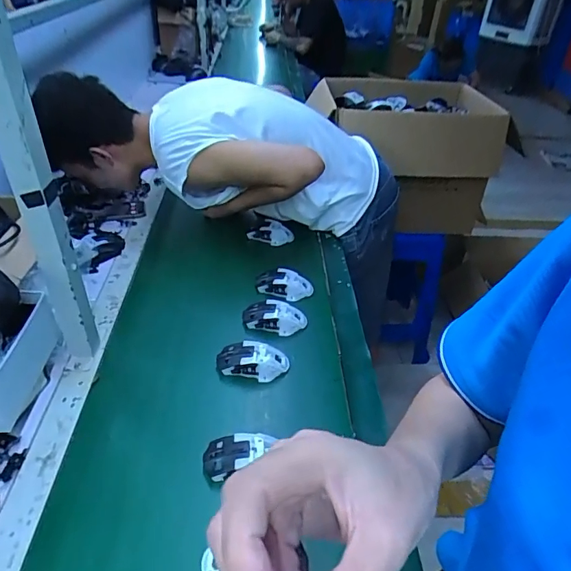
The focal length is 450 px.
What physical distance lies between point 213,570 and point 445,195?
3.713 ft

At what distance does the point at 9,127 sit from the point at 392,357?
5.018 ft

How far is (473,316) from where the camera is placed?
1.188 feet

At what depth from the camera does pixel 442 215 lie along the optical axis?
4.356ft

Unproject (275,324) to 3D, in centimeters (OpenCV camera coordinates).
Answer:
(-1.8, 7.0, 80.2)

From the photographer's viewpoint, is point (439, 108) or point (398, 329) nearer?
point (439, 108)

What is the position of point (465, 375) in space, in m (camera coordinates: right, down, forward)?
(0.141, 0.071, 0.354)

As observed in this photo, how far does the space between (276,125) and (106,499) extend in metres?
0.723

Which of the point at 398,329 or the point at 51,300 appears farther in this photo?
the point at 398,329

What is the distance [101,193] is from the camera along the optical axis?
1.127 meters

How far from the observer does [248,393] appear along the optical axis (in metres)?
0.717

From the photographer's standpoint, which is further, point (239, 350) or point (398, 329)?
point (398, 329)

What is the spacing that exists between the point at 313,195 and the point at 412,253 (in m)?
0.589

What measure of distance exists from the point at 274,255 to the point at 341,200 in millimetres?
196

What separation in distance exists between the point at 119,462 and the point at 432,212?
1.046 metres

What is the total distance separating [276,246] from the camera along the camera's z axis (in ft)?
3.383

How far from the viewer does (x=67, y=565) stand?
1.977ft

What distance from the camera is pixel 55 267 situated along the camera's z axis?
64.2cm

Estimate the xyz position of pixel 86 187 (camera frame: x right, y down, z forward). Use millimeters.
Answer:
(-495, -245, 1123)

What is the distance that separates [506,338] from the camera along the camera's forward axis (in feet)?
1.020

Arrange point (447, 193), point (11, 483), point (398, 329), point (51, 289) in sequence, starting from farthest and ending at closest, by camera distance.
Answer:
point (398, 329)
point (447, 193)
point (51, 289)
point (11, 483)

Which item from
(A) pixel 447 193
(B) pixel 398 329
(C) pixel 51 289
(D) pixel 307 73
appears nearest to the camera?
(C) pixel 51 289

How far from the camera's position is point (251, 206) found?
102.3cm
